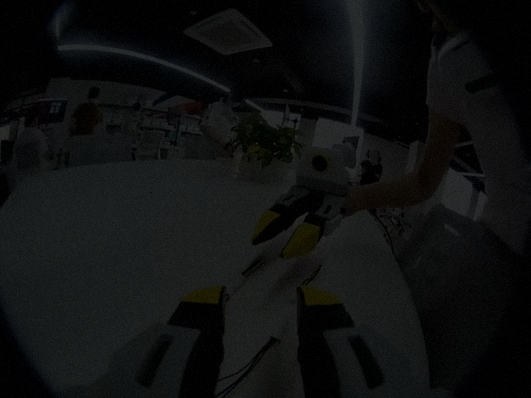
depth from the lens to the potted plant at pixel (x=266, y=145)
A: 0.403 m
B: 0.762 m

B

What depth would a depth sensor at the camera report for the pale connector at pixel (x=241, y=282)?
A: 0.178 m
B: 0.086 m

A

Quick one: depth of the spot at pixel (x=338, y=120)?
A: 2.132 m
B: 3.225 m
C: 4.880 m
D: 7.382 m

C

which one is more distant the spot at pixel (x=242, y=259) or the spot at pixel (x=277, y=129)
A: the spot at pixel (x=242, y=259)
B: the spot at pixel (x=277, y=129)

B

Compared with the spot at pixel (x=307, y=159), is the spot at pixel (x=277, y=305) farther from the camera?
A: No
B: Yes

A

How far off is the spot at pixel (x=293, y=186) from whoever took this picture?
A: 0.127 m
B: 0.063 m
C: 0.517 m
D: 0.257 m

D

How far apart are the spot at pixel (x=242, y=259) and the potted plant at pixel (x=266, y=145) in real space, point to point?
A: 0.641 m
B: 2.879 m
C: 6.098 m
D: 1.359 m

A

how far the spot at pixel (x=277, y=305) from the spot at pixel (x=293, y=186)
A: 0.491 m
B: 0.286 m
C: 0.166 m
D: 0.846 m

C

